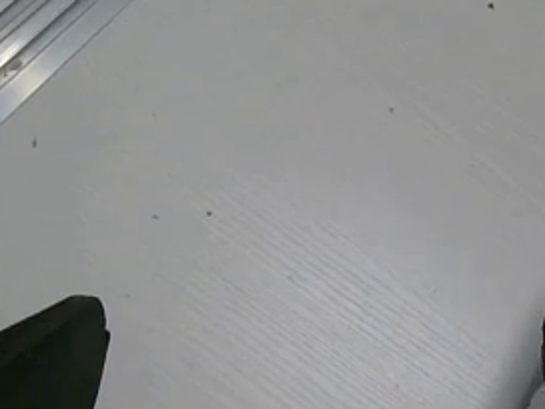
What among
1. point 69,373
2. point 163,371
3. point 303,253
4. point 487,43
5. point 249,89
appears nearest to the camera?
point 69,373

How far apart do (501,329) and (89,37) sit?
10.62 inches

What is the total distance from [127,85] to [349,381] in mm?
192

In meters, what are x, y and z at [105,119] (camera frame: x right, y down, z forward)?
(-0.085, -0.043, 0.415)

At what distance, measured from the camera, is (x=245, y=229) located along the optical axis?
0.406 meters

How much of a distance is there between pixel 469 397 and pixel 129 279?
0.593ft

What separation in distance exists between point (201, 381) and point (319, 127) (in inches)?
5.92

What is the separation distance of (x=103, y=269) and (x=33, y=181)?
0.056 m

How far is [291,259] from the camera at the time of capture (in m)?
0.403

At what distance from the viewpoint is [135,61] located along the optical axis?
0.429 meters

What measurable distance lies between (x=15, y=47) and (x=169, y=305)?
0.167 meters

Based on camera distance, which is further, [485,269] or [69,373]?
[485,269]

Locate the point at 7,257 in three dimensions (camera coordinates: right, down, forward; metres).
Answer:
(-0.124, 0.025, 0.383)

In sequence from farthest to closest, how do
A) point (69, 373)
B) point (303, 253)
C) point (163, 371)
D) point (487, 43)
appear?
1. point (487, 43)
2. point (303, 253)
3. point (163, 371)
4. point (69, 373)

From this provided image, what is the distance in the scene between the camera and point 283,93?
436 millimetres

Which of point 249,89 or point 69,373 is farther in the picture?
point 249,89

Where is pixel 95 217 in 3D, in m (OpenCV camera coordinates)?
(-0.086, 0.007, 0.396)

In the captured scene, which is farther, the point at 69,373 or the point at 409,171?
the point at 409,171

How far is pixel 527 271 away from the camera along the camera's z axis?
421 mm

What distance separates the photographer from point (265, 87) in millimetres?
436

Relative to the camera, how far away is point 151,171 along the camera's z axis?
16.10 inches

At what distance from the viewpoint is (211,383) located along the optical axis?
377 millimetres

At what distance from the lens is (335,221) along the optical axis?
414mm
